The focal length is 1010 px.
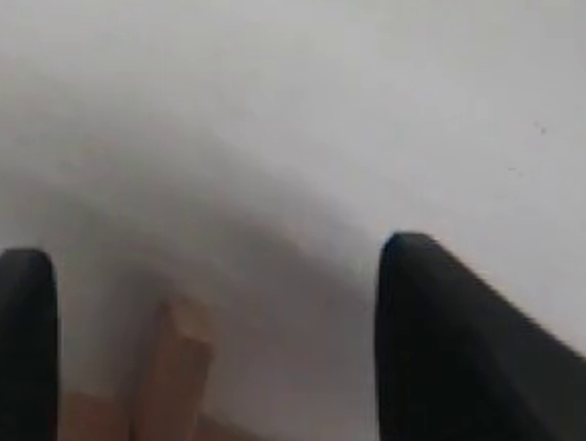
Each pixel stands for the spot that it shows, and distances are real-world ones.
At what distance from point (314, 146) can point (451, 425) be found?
7.4 cm

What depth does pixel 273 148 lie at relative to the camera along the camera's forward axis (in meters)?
0.16

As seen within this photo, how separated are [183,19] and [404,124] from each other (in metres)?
0.04

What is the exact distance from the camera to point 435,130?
0.17 meters

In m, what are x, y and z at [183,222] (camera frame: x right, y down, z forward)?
(-0.017, 0.000, 0.161)

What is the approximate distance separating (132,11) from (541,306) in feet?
0.27

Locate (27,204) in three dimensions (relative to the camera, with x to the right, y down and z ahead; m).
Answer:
(-0.041, -0.002, 0.156)

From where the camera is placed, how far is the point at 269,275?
6.44 inches

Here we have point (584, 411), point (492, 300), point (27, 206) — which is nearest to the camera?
point (584, 411)

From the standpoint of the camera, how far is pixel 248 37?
16.0 cm

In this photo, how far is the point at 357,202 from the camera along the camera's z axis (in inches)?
6.50

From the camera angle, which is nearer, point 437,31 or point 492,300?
point 492,300

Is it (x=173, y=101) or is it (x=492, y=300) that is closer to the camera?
(x=492, y=300)

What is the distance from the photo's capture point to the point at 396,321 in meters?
0.11

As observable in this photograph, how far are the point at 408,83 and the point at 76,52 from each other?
54 mm

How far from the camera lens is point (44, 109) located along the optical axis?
0.16 m

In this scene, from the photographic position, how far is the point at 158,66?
0.519 ft

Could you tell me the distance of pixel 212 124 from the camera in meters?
0.16

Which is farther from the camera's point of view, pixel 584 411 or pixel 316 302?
pixel 316 302

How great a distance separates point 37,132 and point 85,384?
40mm

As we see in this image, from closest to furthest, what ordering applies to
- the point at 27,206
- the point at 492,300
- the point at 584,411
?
1. the point at 584,411
2. the point at 492,300
3. the point at 27,206

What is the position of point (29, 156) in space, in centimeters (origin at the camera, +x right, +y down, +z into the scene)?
(-4.1, -1.0, 15.6)
